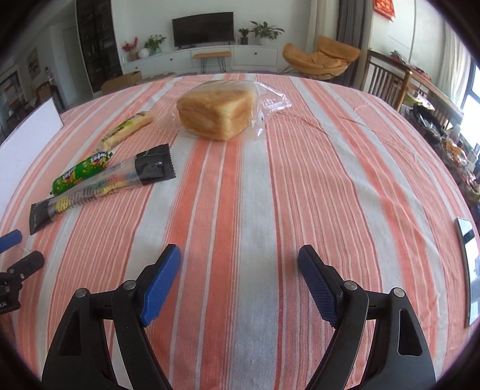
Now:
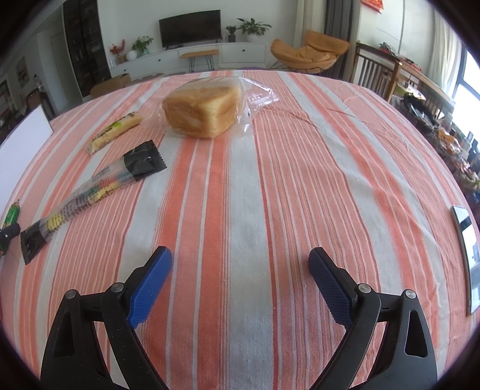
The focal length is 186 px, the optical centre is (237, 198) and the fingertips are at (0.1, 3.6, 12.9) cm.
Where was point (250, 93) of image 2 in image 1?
[264, 98]
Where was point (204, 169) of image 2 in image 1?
[217, 171]
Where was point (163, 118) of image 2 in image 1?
[176, 118]
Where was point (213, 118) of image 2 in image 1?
[228, 121]
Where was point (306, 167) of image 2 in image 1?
[316, 174]
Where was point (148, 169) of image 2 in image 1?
[157, 175]
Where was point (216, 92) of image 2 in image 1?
[231, 95]
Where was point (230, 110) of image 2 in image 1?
[245, 114]
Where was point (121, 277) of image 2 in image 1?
[129, 273]
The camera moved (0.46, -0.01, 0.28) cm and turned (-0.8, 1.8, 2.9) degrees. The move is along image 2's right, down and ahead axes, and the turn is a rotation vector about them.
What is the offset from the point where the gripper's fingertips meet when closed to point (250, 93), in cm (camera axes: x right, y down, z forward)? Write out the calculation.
Match in image 1: (264, 98)
Lens distortion: too large to triangulate
Depth by eye ~ 18.4 cm
Right of the camera ~ 1.4 cm
Down from the camera ~ -11.8 cm
Offset = (right, down, depth) - fingertips = (1.4, -11.8, 18.4) - (0.1, 3.6, 12.9) = (1.3, -15.4, 5.5) cm
Would the fingertips close on that exact spot? no
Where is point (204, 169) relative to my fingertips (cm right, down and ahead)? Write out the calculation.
Match in image 1: (217, 171)
Lens distortion: small
With the camera's turn undone = (217, 171) rotated by (0.8, -1.8, -2.9) degrees = (210, 169)
Disparity in x = 210 - 204 = 6 px, too small to triangulate
Depth by eye ~ 16.4 cm
Right of the camera = (x - centre x) * depth / focal length = (204 - 237) * 16.4 / 186 = -2.9 cm
Down from the camera = (y - centre y) * depth / focal length = (169 - 198) * 16.4 / 186 = -2.6 cm
Offset = (right, down, depth) - fingertips = (-2.9, -2.6, 16.4) - (0.1, 3.6, 12.9) = (-3.0, -6.2, 3.5) cm
Would the fingertips close on that exact spot? no
